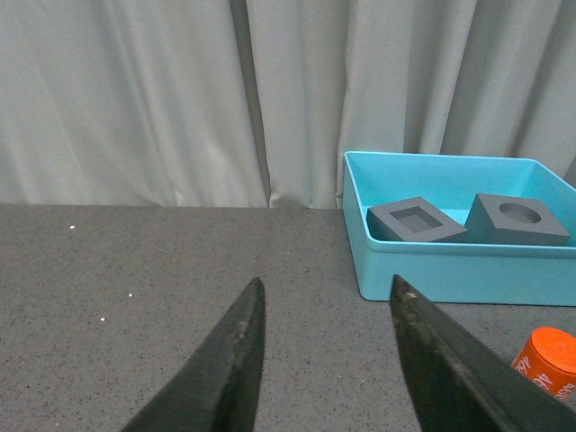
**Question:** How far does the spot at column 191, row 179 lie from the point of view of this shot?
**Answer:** It's about 60.2 centimeters away.

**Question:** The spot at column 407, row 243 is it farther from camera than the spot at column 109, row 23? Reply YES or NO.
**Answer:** NO

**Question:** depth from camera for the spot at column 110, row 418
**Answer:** About 32.4 centimeters from the camera.

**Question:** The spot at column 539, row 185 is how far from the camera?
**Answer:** 57.0 centimeters.

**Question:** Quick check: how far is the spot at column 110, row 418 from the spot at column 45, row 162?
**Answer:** Somewhere around 44.2 centimeters.

